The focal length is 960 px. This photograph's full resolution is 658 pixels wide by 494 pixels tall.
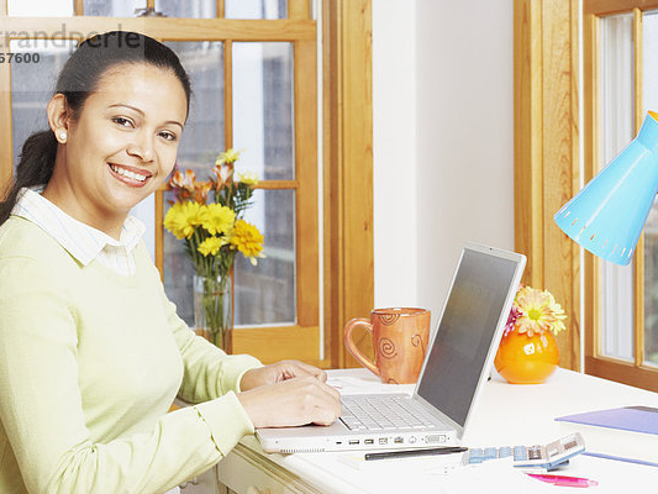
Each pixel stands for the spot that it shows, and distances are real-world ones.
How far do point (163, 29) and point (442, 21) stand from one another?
0.80m

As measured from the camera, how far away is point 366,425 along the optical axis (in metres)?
1.43

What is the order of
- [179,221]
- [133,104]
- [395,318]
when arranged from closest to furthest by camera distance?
[133,104] → [395,318] → [179,221]

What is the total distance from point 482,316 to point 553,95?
3.06 ft

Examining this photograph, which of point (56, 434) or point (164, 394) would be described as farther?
point (164, 394)

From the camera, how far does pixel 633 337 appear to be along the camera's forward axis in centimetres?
219

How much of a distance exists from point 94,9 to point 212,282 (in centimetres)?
86

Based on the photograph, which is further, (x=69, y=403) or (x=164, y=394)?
(x=164, y=394)

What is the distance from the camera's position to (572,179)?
7.33 feet

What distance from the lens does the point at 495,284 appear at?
1.48 metres

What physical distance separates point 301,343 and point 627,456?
1662mm

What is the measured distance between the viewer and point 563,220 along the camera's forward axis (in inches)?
53.7

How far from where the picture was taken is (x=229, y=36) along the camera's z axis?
110 inches

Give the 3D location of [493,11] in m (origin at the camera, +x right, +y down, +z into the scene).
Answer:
(0.42, -0.59, 2.43)

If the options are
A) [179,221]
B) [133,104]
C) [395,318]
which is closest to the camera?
[133,104]

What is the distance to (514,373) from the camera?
181 cm

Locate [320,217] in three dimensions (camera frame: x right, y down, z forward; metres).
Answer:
(-0.03, -0.09, 2.91)

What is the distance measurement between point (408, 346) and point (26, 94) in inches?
57.6

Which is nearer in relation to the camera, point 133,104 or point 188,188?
point 133,104

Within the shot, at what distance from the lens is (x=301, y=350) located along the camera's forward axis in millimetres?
2910

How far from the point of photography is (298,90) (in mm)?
2875

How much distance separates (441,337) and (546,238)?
0.69 meters

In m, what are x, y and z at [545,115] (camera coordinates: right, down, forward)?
(0.51, -0.31, 2.25)
